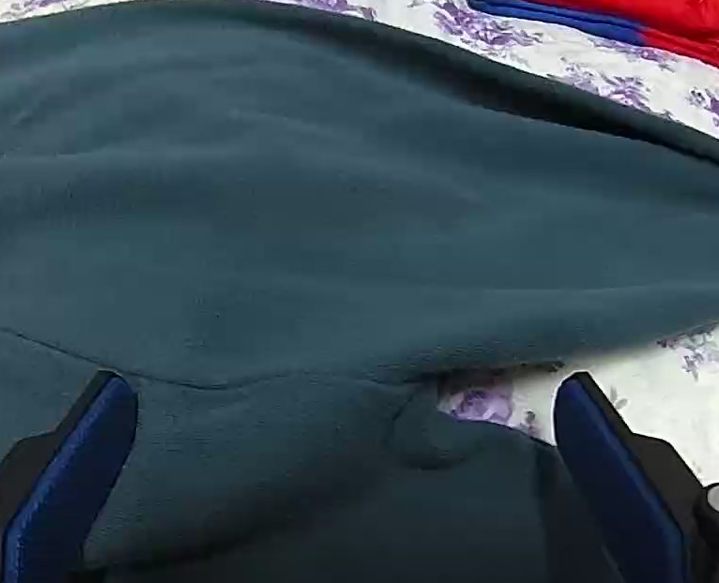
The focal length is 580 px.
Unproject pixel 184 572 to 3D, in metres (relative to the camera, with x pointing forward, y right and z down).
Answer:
(0.107, -0.036, 0.060)

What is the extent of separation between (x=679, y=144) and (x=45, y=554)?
0.790ft

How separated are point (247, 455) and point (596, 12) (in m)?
0.308

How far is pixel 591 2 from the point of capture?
0.936 ft

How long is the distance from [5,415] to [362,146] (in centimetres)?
12.5

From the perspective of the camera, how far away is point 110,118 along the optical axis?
15.1cm

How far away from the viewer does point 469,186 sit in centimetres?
17.9

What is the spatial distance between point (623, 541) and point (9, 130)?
0.607ft

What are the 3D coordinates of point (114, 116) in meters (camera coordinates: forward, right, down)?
(0.151, -0.071, -0.050)

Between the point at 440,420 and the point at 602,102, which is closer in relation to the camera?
the point at 440,420

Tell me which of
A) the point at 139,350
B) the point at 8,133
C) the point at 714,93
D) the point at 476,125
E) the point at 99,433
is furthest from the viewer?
the point at 714,93

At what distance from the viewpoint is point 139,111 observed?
154 millimetres

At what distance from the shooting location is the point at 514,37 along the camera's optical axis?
0.261 metres

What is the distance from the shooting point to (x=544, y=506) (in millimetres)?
128

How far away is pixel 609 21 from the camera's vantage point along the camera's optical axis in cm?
28.9

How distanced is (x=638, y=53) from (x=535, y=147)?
156mm

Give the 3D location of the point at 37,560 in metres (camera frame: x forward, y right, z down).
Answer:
(0.068, -0.046, 0.040)

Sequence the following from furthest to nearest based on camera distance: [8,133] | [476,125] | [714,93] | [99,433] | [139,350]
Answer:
1. [714,93]
2. [476,125]
3. [8,133]
4. [139,350]
5. [99,433]

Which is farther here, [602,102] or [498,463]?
[602,102]

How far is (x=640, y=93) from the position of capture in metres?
0.253

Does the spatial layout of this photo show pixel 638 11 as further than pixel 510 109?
Yes

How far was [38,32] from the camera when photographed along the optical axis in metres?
0.177

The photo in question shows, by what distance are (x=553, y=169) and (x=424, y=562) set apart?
13.7 centimetres
